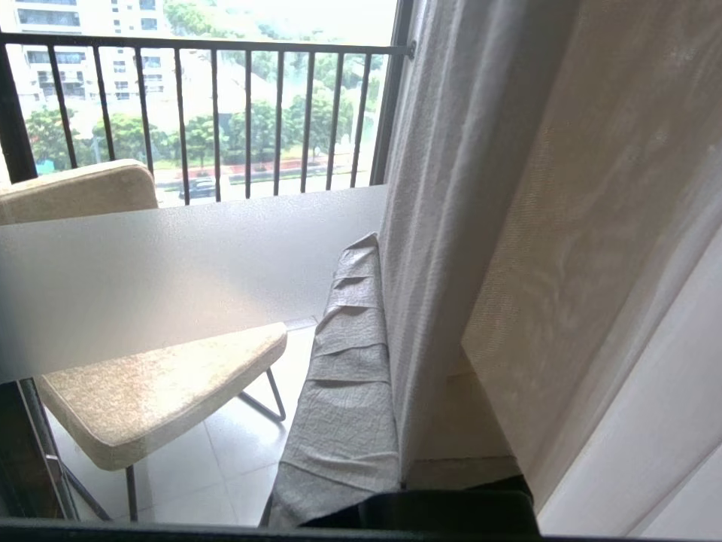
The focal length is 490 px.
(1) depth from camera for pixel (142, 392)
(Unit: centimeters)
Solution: 117.9 cm
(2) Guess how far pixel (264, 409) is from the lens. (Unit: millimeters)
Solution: 1664 mm
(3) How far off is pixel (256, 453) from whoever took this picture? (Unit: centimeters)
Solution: 152.1 cm
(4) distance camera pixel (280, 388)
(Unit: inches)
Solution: 68.1 in
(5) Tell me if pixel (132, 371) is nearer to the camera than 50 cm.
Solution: No
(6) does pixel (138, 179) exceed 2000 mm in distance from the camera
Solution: No
